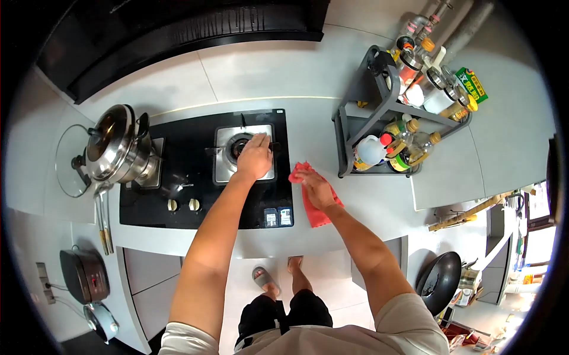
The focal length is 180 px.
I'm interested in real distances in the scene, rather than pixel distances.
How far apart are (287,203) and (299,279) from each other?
0.664 m

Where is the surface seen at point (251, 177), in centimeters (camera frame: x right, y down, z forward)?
(-7.7, -0.5, 43.9)

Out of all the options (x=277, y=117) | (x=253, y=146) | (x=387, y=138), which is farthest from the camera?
(x=277, y=117)

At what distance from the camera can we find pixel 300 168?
0.595m

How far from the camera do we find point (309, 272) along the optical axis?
4.200 feet

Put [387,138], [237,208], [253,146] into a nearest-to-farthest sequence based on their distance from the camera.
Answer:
[237,208]
[387,138]
[253,146]

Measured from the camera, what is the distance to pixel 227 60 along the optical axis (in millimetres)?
460

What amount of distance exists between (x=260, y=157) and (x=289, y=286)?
1107 mm

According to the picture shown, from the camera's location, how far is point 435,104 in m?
0.298

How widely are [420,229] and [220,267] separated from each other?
2.486 feet

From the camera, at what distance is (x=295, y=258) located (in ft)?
3.914

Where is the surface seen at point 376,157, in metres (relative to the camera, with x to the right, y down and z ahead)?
(0.280, -0.064, 0.491)

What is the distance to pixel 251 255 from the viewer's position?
0.622 m

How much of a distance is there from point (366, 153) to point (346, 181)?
157mm

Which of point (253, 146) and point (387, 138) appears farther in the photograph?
point (253, 146)

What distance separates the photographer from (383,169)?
636 mm

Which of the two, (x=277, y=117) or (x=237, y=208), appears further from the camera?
(x=277, y=117)

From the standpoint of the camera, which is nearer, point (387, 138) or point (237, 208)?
point (237, 208)

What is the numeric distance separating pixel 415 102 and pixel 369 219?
0.430 metres

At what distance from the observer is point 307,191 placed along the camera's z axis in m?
0.566

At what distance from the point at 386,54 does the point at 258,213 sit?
0.564m

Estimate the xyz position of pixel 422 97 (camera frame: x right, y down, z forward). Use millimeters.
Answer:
(339, -200, 312)

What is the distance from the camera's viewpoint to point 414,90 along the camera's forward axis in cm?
30.9
